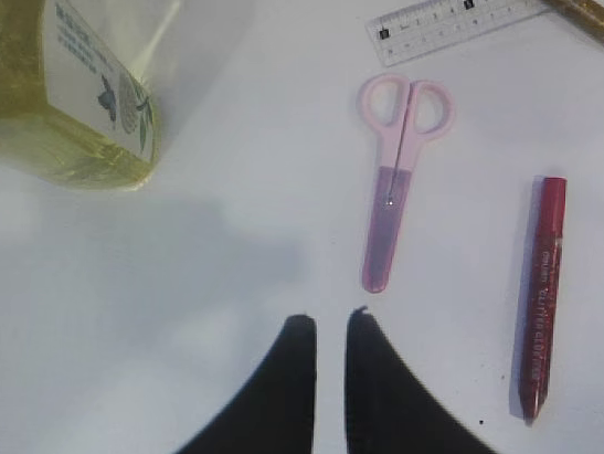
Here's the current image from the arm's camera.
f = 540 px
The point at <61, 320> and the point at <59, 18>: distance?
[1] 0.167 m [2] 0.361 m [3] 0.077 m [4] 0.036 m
1
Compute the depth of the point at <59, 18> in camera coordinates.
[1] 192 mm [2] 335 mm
1
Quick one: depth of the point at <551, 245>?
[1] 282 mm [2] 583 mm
1
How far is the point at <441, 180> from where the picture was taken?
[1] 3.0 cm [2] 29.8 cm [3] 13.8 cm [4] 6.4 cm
2
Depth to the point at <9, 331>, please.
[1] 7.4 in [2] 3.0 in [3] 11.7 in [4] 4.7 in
3
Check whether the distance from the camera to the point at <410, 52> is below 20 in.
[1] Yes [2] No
1
